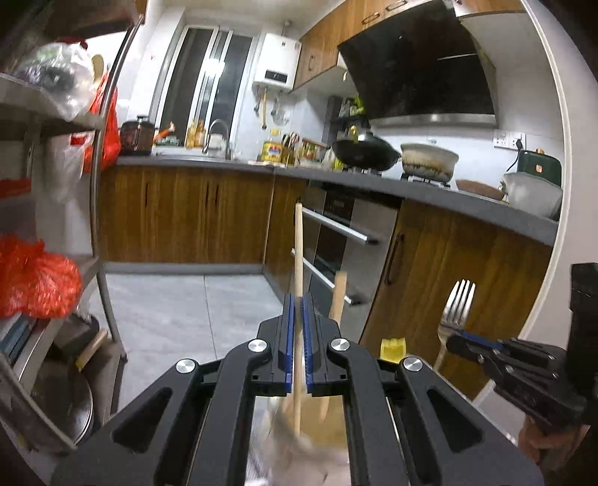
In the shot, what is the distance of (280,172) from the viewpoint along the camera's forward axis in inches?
53.07

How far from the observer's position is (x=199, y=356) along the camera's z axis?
83.4 centimetres

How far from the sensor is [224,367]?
2.63 inches

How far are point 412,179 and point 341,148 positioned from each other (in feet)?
1.294

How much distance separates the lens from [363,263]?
716 mm

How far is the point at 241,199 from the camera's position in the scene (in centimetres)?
145.2

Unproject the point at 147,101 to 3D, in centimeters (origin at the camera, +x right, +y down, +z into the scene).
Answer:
(-116.9, -112.6, 125.8)

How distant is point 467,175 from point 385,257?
68.7 centimetres

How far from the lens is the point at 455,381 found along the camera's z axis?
370 millimetres

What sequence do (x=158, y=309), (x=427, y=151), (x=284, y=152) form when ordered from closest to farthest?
(x=427, y=151)
(x=158, y=309)
(x=284, y=152)

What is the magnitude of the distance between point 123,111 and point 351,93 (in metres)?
1.781

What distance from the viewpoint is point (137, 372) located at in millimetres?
639

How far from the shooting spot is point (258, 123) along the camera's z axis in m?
1.819

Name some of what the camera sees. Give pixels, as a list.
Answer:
- wooden chopstick [298,254]

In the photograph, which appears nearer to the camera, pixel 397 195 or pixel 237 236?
pixel 397 195

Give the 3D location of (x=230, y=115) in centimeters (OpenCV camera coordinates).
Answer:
(-60.6, -119.2, 181.5)

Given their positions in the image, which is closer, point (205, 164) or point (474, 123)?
point (474, 123)

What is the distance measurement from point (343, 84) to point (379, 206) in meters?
1.300
